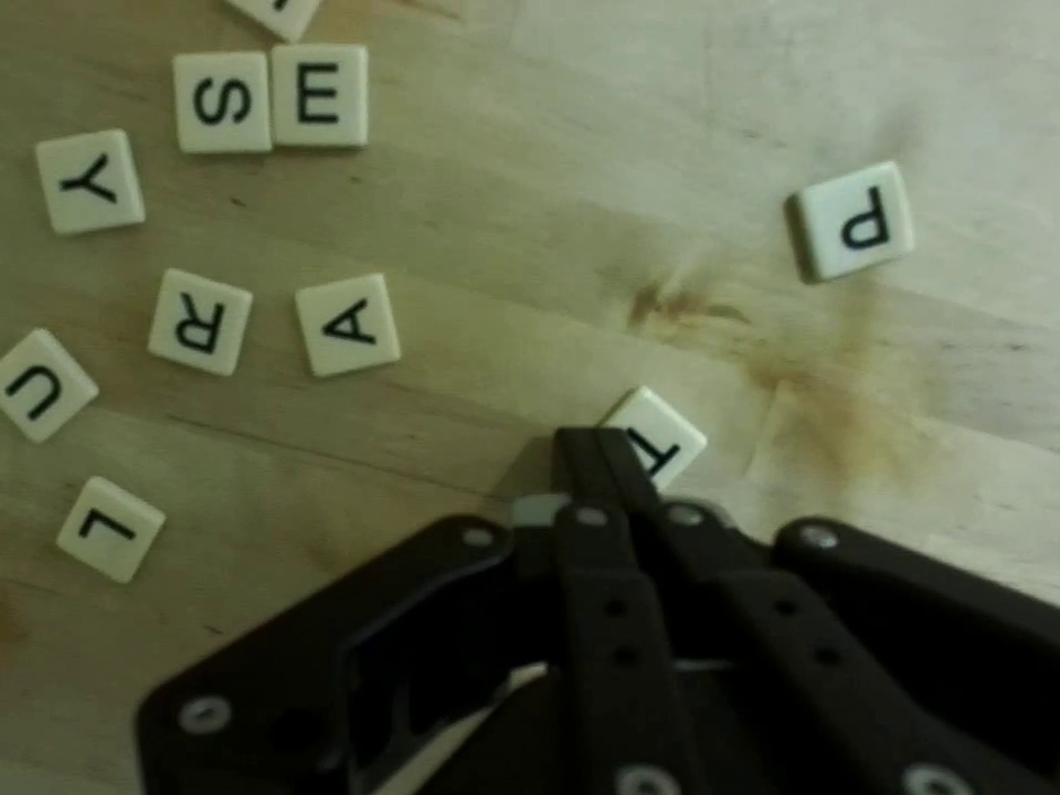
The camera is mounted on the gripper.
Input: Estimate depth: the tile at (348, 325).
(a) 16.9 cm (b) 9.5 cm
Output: a
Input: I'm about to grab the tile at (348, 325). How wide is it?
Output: 2.0 cm
